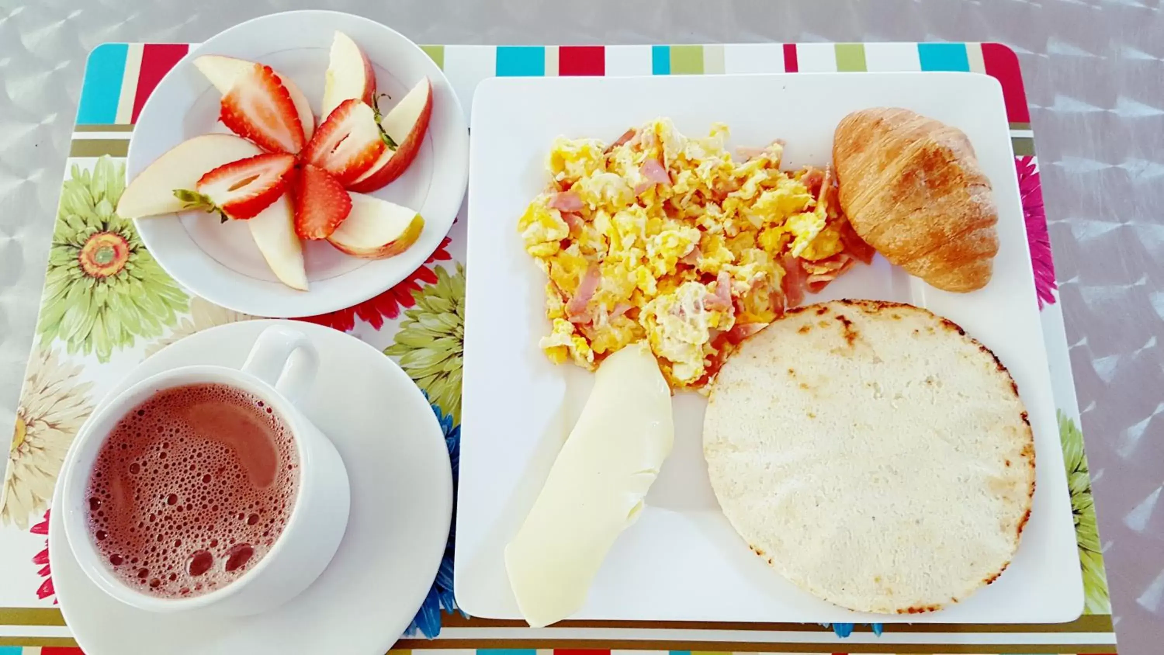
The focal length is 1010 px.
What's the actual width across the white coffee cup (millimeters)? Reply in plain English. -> The white coffee cup measures 94 millimetres across.
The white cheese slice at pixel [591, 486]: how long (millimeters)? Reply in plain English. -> The maximum extent of the white cheese slice at pixel [591, 486] is roughly 114 millimetres.
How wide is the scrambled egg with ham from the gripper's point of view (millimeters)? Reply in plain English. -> From the image, the width of the scrambled egg with ham is estimated at 136 millimetres.
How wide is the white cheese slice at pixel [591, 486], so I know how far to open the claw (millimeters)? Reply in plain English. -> The width across the white cheese slice at pixel [591, 486] works out to 37 millimetres.
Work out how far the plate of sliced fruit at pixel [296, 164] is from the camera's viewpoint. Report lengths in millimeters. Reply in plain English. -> The camera's distance to the plate of sliced fruit at pixel [296, 164] comes out to 466 millimetres.
